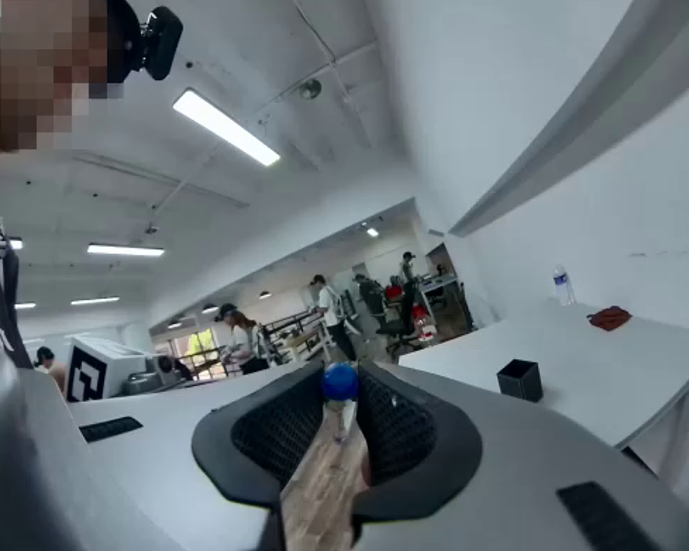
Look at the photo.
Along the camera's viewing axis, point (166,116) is 129 cm out.
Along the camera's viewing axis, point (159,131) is 141 cm out.
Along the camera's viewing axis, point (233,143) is 155 cm out.
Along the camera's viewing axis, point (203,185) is 260 cm out.
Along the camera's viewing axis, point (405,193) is 270 cm out.
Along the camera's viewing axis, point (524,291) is 131 cm out.
